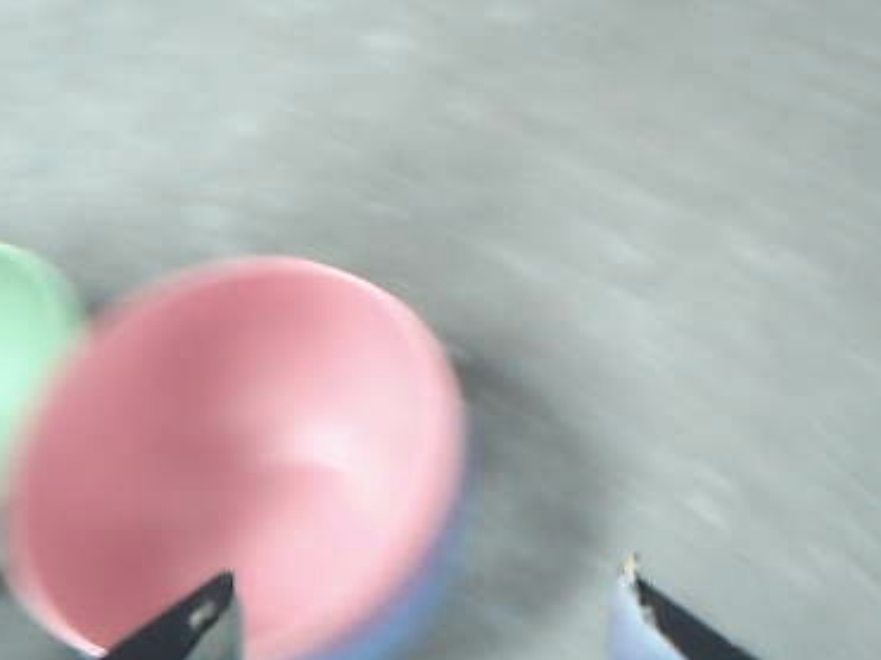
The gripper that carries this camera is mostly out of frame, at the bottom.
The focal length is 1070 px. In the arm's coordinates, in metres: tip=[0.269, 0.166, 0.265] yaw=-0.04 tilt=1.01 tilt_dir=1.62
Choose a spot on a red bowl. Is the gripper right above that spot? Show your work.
Red bowl: at (257, 421)
Spot straight below the gripper: below the picture
Error right in the picture ≈ -0.099 m
Error up in the picture ≈ 0.191 m
Picture right, in the arm's axes = (cos(yaw), sin(yaw)) = (cos(-0.04), sin(-0.04)) = (0.999, -0.040)
Picture up, in the arm's axes = (-sin(yaw), cos(yaw)) = (0.040, 0.999)
Move = error right · picture right + error up · picture up = -0.099 · (0.999, -0.040) + 0.191 · (0.040, 0.999) = (-0.091, 0.195) m
New position = tip + move = (0.269, 0.166) + (-0.091, 0.195) = (0.178, 0.361) m
Length of the move = √((-0.091)² + 0.195²) = 0.215 m
Lined up (within 0.02 m)? 0.215 ≥ 0.02, so no
